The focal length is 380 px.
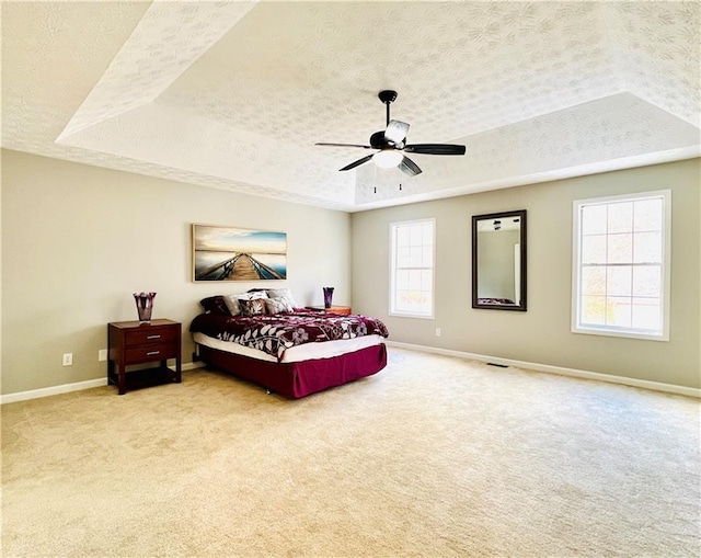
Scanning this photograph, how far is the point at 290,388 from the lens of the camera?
361 centimetres

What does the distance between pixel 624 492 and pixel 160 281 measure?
15.8ft

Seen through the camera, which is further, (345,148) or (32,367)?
(345,148)

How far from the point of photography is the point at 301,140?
15.5 feet

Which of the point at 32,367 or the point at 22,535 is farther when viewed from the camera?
the point at 32,367

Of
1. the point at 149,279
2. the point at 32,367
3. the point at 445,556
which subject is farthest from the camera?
the point at 149,279

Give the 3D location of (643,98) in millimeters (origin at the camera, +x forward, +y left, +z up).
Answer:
(3441, -2665, 1644)

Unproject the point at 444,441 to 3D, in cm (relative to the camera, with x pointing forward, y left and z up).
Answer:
(286, -71, -122)

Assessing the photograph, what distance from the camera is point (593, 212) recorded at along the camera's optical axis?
460 cm

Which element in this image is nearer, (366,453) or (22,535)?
(22,535)

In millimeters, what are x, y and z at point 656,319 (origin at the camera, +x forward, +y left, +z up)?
(4168, -3372, -446)

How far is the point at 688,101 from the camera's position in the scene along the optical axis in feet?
9.88

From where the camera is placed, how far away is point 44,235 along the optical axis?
3830 millimetres

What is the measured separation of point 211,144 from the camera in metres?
4.37

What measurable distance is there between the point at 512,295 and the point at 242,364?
361 cm

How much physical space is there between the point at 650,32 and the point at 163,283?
5.09m

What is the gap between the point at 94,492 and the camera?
2.14m

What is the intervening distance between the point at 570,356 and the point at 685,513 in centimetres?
289

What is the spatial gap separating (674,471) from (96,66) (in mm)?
4329

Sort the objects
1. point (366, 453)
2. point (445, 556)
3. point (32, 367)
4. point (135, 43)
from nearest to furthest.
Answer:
1. point (445, 556)
2. point (135, 43)
3. point (366, 453)
4. point (32, 367)

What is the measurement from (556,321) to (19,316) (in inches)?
235

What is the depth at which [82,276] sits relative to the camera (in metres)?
4.08

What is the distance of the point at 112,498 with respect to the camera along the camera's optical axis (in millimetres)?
2090
